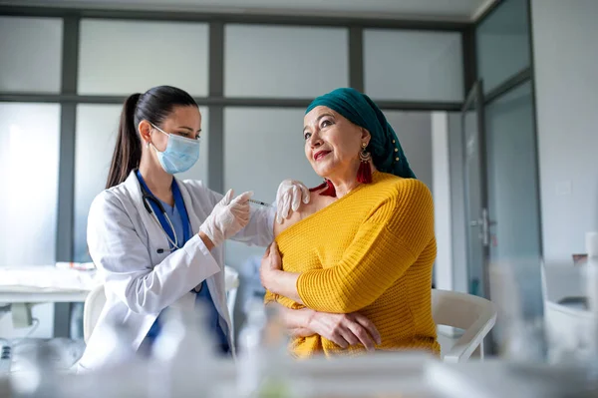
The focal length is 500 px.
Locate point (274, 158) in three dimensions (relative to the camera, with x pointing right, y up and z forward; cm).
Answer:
(-20, 34, 413)

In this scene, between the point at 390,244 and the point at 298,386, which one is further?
the point at 390,244

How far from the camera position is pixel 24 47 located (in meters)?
4.00

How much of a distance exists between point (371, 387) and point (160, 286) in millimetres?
875

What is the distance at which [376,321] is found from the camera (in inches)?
49.2

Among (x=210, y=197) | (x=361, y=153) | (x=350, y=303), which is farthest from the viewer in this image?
(x=210, y=197)

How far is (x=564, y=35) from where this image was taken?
3105mm

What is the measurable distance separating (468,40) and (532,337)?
4.32m

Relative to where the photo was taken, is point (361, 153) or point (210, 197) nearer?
point (361, 153)

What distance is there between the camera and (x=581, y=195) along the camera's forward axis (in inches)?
117

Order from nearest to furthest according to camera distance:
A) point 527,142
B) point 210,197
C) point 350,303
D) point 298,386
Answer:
point 298,386
point 350,303
point 210,197
point 527,142

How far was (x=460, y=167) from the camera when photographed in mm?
4871

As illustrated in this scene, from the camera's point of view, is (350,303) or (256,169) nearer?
(350,303)

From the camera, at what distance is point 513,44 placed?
3.70 meters

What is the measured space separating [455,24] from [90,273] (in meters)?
3.61

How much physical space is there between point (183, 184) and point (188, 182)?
0.06m

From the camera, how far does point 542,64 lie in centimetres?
332

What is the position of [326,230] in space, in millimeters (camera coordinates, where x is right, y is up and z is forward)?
(76, -88, 1371)

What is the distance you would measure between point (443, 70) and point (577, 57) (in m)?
1.47

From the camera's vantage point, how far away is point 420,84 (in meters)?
4.32

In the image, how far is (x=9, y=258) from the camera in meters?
3.92

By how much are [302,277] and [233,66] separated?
323cm

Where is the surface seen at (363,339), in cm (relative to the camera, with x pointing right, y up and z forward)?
(15, -34, 120)
